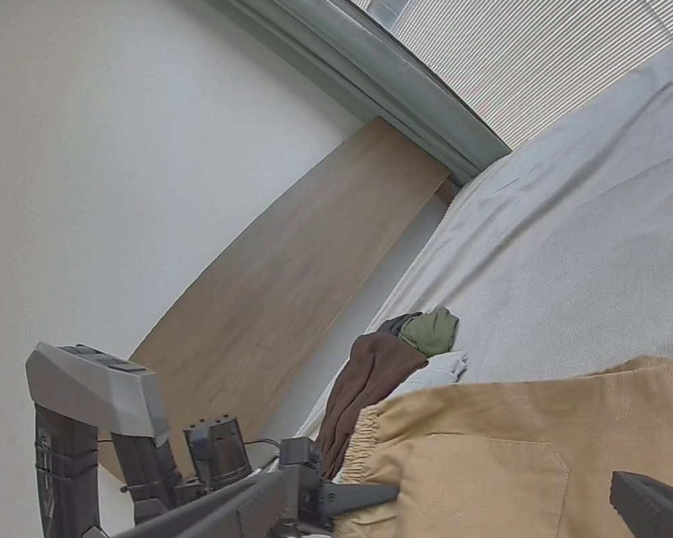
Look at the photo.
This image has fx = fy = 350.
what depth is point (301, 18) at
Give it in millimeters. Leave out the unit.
1233
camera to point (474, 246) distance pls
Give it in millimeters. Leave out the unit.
727
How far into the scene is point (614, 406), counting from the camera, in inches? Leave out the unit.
6.3
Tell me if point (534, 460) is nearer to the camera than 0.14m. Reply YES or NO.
NO
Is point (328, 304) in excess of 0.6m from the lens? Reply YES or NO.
YES
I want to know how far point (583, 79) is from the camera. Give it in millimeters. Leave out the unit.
856
